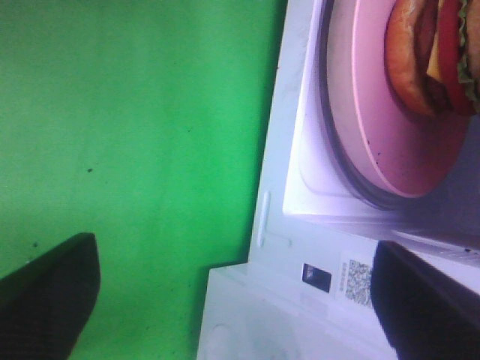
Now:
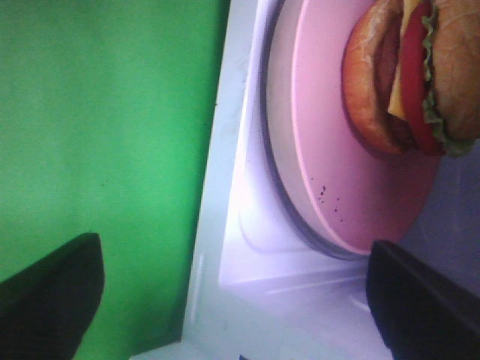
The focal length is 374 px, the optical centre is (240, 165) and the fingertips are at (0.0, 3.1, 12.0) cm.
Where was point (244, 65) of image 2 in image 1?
[304, 33]
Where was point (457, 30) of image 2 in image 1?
out of view
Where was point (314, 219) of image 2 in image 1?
[367, 164]
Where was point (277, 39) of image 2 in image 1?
[338, 5]
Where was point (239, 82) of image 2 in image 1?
[300, 47]
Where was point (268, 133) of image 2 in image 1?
[327, 89]
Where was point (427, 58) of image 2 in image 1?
[462, 26]
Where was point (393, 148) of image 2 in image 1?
[428, 110]
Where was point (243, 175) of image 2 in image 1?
[302, 127]
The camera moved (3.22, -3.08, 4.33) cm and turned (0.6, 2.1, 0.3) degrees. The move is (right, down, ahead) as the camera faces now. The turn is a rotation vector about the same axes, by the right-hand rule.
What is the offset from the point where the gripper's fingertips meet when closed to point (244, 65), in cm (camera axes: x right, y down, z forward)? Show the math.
In image 1: (304, 33)
Lens distortion: small
With the camera's turn undone = (304, 33) rotated by (-0.6, -2.1, -0.3) degrees = (289, 38)
Disparity in x = 289 - 244 = 45 px
Pixels from centre = 289 - 240 = 49 px
Depth = (focal length × move right - pixels from centre × move ahead) / disparity = (374 × 3.22 - 49 × 4.33) / 45 = (1204.28 - 212.17) / 45 = 992.11 / 45 = 22.0 cm
Right of the camera = (x - centre x) × depth / focal length = (244 - 240) × 22.0 / 374 = 0.2 cm
Down from the camera = (y - centre y) × depth / focal length = (65 - 165) × 22.0 / 374 = -5.9 cm
Offset = (right, down, depth) - fingertips = (0.2, -5.9, 22.0) - (0.0, 3.1, 12.0) = (0.2, -9.0, 10.0) cm
Between the fingers? no
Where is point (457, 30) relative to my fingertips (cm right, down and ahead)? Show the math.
In image 1: out of view, so can't triangulate
Depth by eye ≈ 21.6 cm
Right of the camera ≈ 12.4 cm
Down from the camera ≈ -7.7 cm
Offset = (right, down, depth) - fingertips = (12.4, -7.7, 21.6) - (0.0, 3.1, 12.0) = (12.4, -10.8, 9.6) cm
Between the fingers? no
